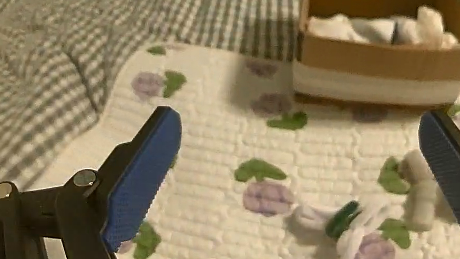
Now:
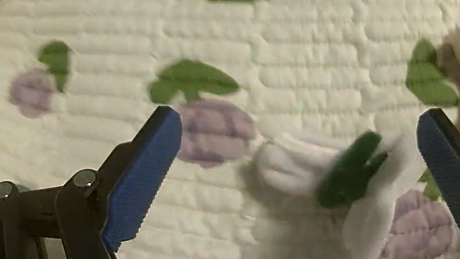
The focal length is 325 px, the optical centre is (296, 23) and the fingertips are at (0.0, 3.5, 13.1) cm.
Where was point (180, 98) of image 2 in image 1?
[253, 180]
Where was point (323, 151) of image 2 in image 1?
[330, 209]
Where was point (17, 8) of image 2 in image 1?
[125, 104]
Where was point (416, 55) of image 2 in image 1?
[386, 165]
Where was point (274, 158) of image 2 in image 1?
[305, 211]
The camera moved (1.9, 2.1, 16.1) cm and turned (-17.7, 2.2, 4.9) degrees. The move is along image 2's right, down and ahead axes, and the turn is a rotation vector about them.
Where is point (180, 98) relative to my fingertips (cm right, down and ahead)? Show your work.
Same point in image 1: (253, 180)
Lens distortion: too large to triangulate
Depth ~ 17.1 cm
Right of the camera ~ -6.5 cm
Down from the camera ~ 4.2 cm
Offset = (right, down, depth) - fingertips = (-6.5, 4.2, 17.1) - (0.0, 3.5, 13.1) = (-6.5, 0.7, 4.0) cm
Would the fingertips close on that exact spot? no
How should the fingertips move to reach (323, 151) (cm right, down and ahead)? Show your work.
Same point in image 1: (330, 209)
Lens distortion: too large to triangulate
Depth ~ 13.9 cm
Right of the camera ~ 1.2 cm
Down from the camera ~ 5.8 cm
Offset = (right, down, depth) - fingertips = (1.2, 5.8, 13.9) - (0.0, 3.5, 13.1) = (1.2, 2.3, 0.8) cm
Would the fingertips close on that exact spot? no
